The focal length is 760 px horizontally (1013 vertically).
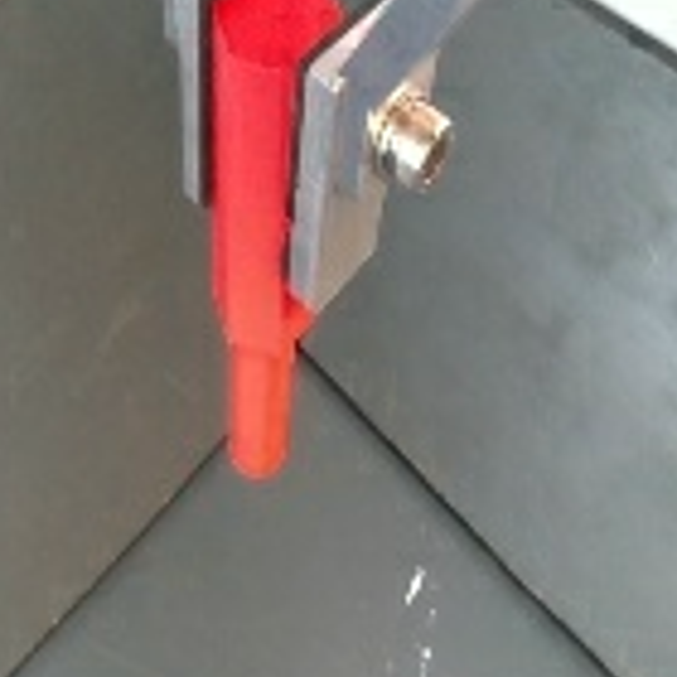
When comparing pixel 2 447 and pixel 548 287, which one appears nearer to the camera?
pixel 2 447

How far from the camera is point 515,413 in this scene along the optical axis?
1.354 ft

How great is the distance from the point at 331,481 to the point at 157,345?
114 mm

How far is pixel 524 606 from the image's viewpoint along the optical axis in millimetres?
412

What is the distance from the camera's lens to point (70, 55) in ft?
1.160

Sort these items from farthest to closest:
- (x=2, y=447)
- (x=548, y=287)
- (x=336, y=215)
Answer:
(x=548, y=287) → (x=2, y=447) → (x=336, y=215)

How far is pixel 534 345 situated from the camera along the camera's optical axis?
1.339ft

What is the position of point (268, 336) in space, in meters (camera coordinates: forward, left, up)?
(0.159, 0.015, 0.000)

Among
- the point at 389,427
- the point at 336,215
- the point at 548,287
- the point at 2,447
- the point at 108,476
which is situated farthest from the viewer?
the point at 389,427

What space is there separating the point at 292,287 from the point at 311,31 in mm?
34

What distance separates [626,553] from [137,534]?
0.806ft

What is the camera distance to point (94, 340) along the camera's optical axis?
0.367 meters

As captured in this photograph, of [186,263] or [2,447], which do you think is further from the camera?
[186,263]

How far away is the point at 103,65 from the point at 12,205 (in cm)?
7.2

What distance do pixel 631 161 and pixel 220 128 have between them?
29.1cm

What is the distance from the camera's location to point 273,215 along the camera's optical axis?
5.45 inches

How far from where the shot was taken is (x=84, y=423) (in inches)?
14.37

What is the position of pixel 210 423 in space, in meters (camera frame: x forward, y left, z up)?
(0.417, 0.072, -0.035)

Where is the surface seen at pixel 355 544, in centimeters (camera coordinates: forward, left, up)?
(41.4, -0.8, -8.3)

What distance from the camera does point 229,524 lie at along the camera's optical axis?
1.333 feet

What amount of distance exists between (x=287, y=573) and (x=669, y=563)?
18.5 cm

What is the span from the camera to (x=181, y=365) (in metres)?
0.402

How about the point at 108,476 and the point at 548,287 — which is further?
the point at 548,287
